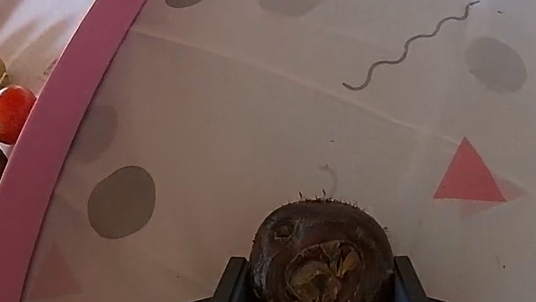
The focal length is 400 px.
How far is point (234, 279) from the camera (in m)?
0.102
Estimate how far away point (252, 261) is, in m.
0.108
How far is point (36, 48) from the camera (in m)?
0.189
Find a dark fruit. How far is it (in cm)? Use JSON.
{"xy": [321, 275], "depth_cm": 9.9}
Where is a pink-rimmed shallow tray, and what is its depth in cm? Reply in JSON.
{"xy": [56, 8], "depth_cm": 20.7}
